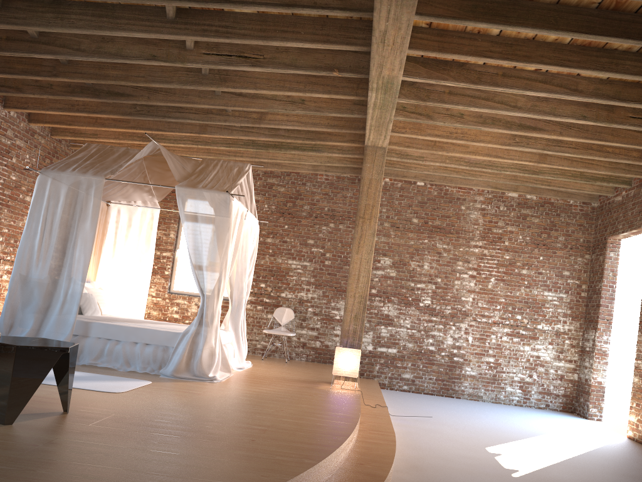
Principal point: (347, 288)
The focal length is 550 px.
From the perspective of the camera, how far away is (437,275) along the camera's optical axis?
9715 millimetres

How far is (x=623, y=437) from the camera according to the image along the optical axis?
7.72 meters

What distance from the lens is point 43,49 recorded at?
224 inches

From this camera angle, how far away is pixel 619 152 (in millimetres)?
7369

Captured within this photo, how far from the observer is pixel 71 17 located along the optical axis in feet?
16.8

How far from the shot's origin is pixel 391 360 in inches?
380

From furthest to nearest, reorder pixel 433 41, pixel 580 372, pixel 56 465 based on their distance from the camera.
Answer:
pixel 580 372
pixel 433 41
pixel 56 465

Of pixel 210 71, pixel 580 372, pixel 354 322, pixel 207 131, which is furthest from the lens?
pixel 580 372

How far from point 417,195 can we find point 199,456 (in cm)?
737

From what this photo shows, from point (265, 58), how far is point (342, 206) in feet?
14.1

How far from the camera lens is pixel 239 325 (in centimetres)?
767

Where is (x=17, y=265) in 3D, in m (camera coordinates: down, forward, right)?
(-0.26, 6.14, -3.67)

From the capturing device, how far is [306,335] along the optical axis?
9.70 meters

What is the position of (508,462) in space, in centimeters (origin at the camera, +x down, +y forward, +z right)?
(168, 536, 155)

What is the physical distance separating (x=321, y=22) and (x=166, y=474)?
13.5ft

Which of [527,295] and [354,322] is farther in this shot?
[527,295]

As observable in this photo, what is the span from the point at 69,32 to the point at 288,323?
566 centimetres

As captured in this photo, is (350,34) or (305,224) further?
(305,224)

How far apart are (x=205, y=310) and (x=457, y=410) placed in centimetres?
412

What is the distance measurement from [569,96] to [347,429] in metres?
3.99

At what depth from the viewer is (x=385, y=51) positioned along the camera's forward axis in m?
4.58

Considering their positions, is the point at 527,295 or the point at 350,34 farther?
the point at 527,295

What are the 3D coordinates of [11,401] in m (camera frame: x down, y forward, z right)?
(0.69, 3.38, -2.06)
